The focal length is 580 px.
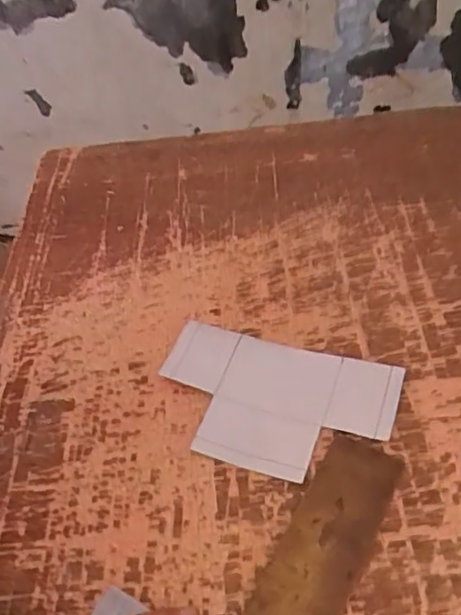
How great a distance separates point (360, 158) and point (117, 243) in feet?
0.899

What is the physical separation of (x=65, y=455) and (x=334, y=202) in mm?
341

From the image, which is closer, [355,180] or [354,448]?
[354,448]

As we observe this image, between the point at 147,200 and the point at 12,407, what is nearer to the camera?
the point at 12,407

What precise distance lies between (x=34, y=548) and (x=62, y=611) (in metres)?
0.045

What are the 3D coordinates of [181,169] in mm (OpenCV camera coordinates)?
(-52, -149, 628)

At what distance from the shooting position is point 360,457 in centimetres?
37.4

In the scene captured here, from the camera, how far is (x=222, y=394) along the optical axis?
0.415 m

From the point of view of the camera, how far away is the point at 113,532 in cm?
35.8

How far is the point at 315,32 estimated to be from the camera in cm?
98.5

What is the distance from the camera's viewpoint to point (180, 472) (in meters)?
0.380

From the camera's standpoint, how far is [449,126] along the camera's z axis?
657mm

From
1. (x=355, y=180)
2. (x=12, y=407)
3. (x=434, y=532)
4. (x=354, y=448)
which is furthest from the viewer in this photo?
(x=355, y=180)

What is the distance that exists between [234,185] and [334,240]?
0.136 metres

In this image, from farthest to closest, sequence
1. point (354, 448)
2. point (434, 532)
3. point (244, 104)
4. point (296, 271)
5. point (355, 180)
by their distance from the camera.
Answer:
point (244, 104)
point (355, 180)
point (296, 271)
point (354, 448)
point (434, 532)

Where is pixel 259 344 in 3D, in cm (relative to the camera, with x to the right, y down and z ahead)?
(2.3, 2.9, 44.8)

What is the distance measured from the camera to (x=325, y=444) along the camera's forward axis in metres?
0.382

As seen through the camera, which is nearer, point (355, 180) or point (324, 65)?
point (355, 180)

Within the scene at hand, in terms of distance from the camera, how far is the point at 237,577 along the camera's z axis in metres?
0.331

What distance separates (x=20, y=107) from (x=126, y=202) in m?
0.589

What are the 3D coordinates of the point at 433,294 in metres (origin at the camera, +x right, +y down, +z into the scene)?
(0.164, -0.011, 0.466)

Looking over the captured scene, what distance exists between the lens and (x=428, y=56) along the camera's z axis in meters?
1.008

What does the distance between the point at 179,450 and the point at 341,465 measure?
0.109 meters
